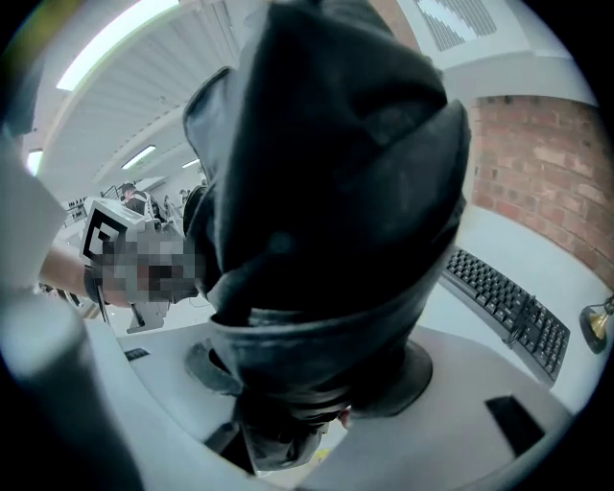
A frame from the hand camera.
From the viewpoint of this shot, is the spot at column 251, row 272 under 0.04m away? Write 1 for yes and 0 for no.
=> 0
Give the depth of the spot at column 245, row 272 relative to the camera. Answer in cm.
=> The camera is 8.9cm from the spot at column 245, row 272.
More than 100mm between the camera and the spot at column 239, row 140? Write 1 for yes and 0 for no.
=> 0
